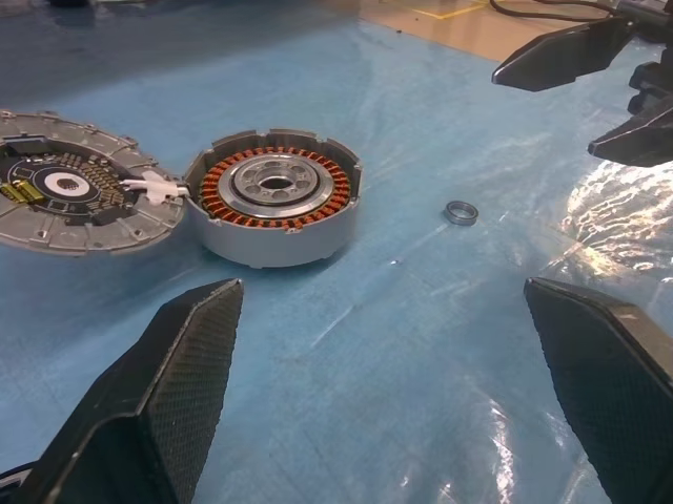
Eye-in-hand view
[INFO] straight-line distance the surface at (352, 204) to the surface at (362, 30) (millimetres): 453
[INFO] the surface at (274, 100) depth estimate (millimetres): 373
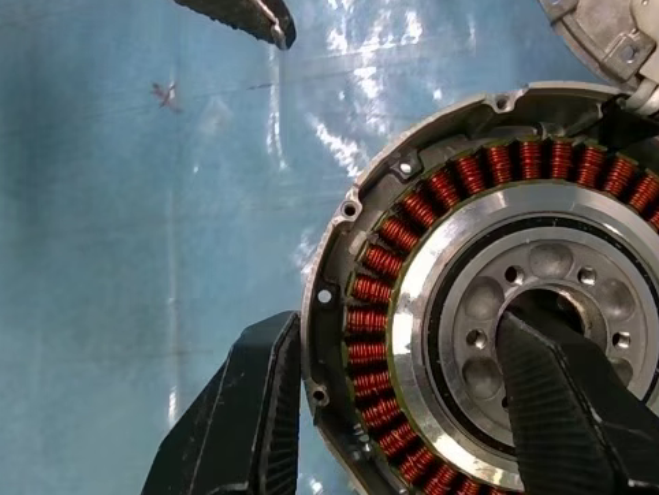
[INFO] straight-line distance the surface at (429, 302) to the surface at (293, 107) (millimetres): 85
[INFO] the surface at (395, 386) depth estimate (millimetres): 105
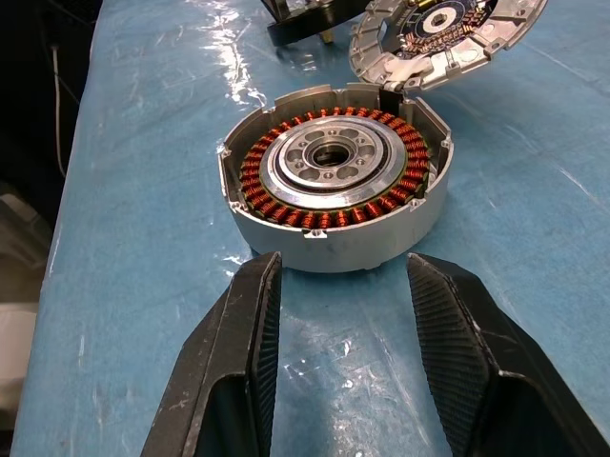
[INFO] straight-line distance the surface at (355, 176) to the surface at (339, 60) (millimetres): 156
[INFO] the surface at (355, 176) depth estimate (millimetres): 142
